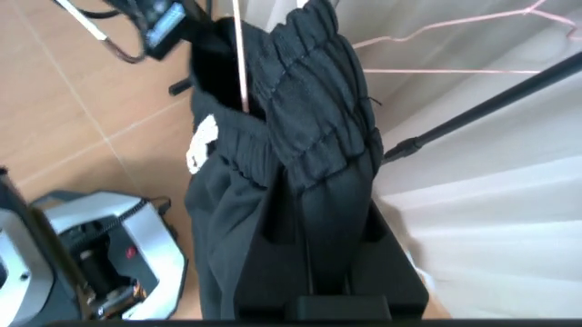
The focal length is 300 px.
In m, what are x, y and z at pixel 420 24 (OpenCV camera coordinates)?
(0.323, -0.343, 0.710)

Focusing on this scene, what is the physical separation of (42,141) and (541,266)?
5.804ft

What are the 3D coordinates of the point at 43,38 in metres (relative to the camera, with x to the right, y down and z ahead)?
(-1.062, -0.544, 1.251)

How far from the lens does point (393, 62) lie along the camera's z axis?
2.777ft

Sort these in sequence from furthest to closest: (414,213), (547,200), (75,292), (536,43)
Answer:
(414,213) > (547,200) > (536,43) > (75,292)

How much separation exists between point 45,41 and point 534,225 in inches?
74.62

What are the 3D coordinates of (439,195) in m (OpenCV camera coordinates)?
(0.517, 0.109, 0.995)

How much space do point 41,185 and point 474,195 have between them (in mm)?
1541

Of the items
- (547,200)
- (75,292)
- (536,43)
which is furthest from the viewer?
(547,200)

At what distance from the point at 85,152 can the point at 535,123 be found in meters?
1.490

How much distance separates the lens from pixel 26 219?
36.9cm

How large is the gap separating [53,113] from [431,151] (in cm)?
146.8

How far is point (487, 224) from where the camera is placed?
0.882 meters

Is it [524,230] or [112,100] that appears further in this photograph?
[112,100]

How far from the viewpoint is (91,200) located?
940 millimetres

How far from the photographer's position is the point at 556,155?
24.23 inches

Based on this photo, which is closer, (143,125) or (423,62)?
(423,62)

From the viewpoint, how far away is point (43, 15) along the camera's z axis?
1.273 metres

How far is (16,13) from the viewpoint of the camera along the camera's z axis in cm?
124.2

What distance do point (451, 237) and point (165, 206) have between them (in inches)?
40.77

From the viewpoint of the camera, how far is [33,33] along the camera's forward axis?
124.4 centimetres

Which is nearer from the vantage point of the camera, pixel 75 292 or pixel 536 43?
pixel 75 292

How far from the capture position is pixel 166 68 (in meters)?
1.377
